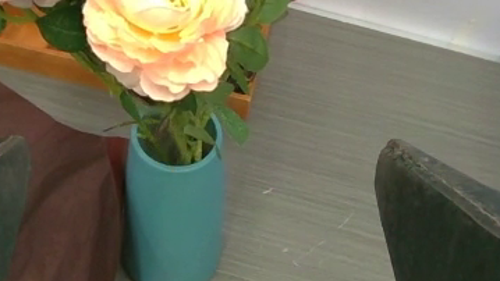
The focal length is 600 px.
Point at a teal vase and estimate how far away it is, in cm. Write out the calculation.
Location: (173, 249)
Edges: (127, 205), (223, 209)
Span in the image = √((223 − 127)² + (209 − 205)²) = 96 px
Real span ≈ 8.1 cm
Depth = focal length × real span / span in the image = 600 × 8.1 / 96 = 50.6 cm
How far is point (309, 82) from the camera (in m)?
0.794
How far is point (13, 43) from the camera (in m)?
0.742
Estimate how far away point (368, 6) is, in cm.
87.2
